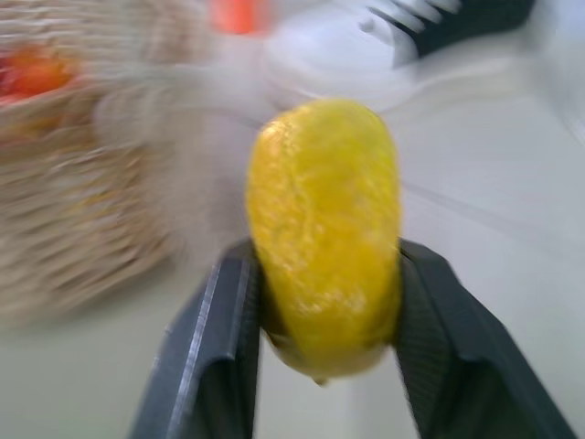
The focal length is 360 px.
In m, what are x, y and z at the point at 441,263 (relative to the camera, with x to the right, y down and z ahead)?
(0.030, 0.009, 0.071)

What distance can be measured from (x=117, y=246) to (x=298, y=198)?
4.44 inches

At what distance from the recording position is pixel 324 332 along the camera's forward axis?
70 millimetres

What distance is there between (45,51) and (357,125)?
0.247 m

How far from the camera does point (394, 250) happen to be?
0.075 meters

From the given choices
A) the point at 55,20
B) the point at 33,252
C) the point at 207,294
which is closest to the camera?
the point at 207,294

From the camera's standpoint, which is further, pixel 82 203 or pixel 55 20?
pixel 55 20

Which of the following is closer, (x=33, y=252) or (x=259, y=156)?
(x=259, y=156)

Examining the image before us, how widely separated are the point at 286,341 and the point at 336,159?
0.128 feet

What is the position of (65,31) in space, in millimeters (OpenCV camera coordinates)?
(-143, -121, 230)

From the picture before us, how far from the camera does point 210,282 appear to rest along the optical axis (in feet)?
0.224

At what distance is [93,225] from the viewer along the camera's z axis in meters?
0.143

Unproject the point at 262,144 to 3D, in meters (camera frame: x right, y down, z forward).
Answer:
(-0.006, -0.017, 0.082)

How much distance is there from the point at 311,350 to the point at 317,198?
1.19 inches

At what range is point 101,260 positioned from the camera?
0.499ft

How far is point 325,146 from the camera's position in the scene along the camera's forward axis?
7.5cm

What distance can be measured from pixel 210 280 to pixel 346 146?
3.9 cm

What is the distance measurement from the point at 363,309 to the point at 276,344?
0.068 feet

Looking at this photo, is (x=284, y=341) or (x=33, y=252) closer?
(x=284, y=341)

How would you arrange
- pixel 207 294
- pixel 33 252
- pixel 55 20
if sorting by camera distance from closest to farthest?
pixel 207 294
pixel 33 252
pixel 55 20

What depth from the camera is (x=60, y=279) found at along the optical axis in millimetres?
146

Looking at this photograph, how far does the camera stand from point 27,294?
0.145 metres

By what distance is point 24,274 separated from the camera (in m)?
0.137
